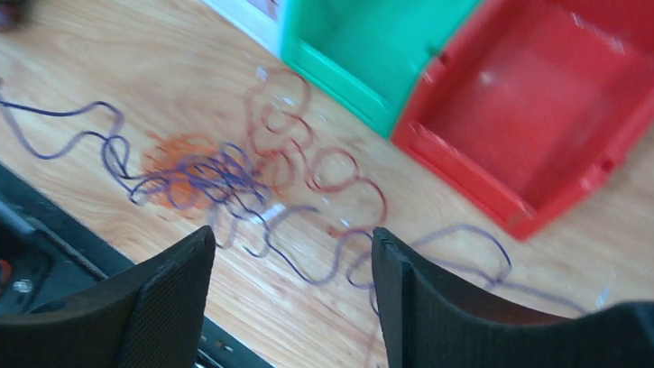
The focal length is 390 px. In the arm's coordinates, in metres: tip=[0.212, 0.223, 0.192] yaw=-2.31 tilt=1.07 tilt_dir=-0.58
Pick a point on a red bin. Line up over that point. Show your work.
Red bin: pixel (545, 88)
Spot straight below the gripper: (364, 248)
Error right in the image ≈ 0.146 m
Error up in the image ≈ 0.121 m
Image right, in the arm's axes = (cos(yaw), sin(yaw)) = (cos(-2.31), sin(-2.31)) = (-0.674, -0.739)
Image up, in the arm's axes = (-sin(yaw), cos(yaw)) = (0.739, -0.674)
Move = error right × image right + error up × image up = 0.146 × (-0.674, -0.739) + 0.121 × (0.739, -0.674) = (-0.009, -0.189) m
New position = tip + move = (0.212, 0.223) + (-0.009, -0.189) = (0.203, 0.034) m
Distance to move = √((-0.009)² + (-0.189)²) = 0.189 m
Already lined up (within 0.02 m)? 0.189 ≥ 0.02, so no
